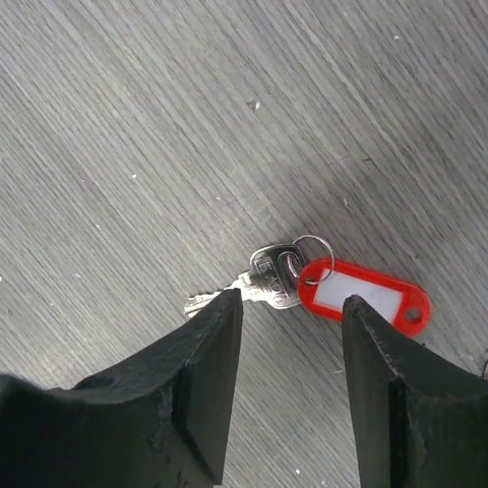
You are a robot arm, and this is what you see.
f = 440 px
<question>Which side border of the image, left or right, has more space between it and the red-tagged key near (391, 295)?
[A] left
[B] right</question>
<answer>A</answer>
<question>Sweeping a sheet leftward across the whole view, which ends up covered last: the silver key near (266, 284) or the red-tagged key near (391, 295)?
[A] the red-tagged key
[B] the silver key</question>
<answer>B</answer>
